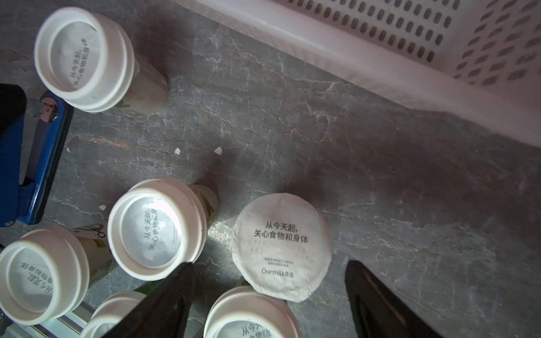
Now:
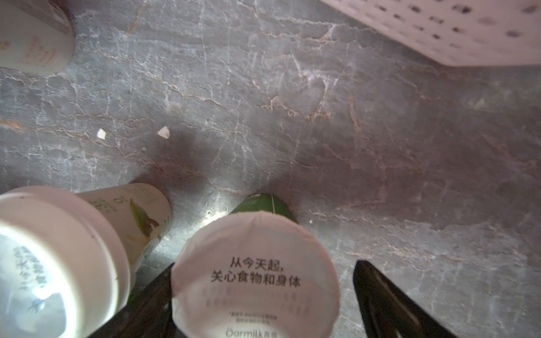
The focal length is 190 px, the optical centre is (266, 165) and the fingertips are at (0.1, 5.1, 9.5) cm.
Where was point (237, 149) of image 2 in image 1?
[266, 163]
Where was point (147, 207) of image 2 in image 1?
[208, 198]
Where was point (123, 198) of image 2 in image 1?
[196, 190]
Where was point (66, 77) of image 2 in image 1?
[160, 115]
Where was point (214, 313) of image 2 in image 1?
[255, 257]
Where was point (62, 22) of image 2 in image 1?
[164, 83]
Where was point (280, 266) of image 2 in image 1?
[295, 229]
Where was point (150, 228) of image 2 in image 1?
[210, 212]
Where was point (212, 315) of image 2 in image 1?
[254, 258]
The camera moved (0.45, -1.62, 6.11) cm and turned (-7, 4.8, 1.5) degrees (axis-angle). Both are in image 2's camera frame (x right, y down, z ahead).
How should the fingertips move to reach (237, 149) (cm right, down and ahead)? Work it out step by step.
Match in image 1: (266, 163)
Lens distortion: small
Without the rotation = (266, 163) rotated by (7, -4.8, -1.5) degrees = (250, 140)
Parallax in x = 250 − 237 = 13 px
Pixels from centre = 250 − 266 = -16 px
Depth = (focal length × move right − pixels from centre × move ahead) / parallax = (190 × 0.45 − (-16) × 6.11) / 13 = (85.5 − (-97.76)) / 13 = 183.26 / 13 = 14.1 cm
Right of the camera = (x − centre x) × depth / focal length = (237 − 266) × 14.1 / 190 = -2.2 cm
Down from the camera = (y − centre y) × depth / focal length = (149 − 165) × 14.1 / 190 = -1.2 cm
Offset = (right, down, depth) − fingertips = (-2.2, -1.2, 14.1) − (0.1, 5.1, 9.5) = (-2.3, -6.3, 4.6) cm
Would closing now pinch that exact spot? no
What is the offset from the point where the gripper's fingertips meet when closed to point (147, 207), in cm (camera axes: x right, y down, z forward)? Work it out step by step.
Match in image 1: (208, 198)
Lens distortion: small
Without the rotation = (208, 198) rotated by (7, -4.8, -1.5) degrees = (192, 177)
Parallax in x = 192 − 147 = 45 px
Pixels from centre = 192 − 266 = -74 px
Depth = (focal length × move right − pixels from centre × move ahead) / parallax = (190 × 0.45 − (-74) × 6.11) / 45 = (85.5 − (-452.14)) / 45 = 537.64 / 45 = 11.9 cm
Right of the camera ≈ -7.4 cm
Down from the camera ≈ 2.5 cm
Offset = (right, down, depth) − fingertips = (-7.4, 2.5, 11.9) − (0.1, 5.1, 9.5) = (-7.5, -2.6, 2.4) cm
Would closing now pinch that exact spot? no
